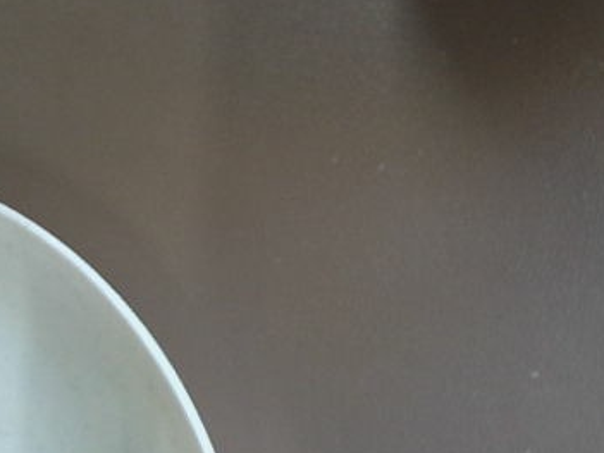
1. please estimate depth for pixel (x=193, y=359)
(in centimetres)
18.9 centimetres, roughly.
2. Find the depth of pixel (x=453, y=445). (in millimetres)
About 180 millimetres.
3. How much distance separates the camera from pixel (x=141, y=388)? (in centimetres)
Its depth is about 18.0 centimetres.
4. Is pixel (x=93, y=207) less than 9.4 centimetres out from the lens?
no
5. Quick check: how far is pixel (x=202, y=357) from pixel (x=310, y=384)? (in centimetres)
The distance is about 2.6 centimetres.
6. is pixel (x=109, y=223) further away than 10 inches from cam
no
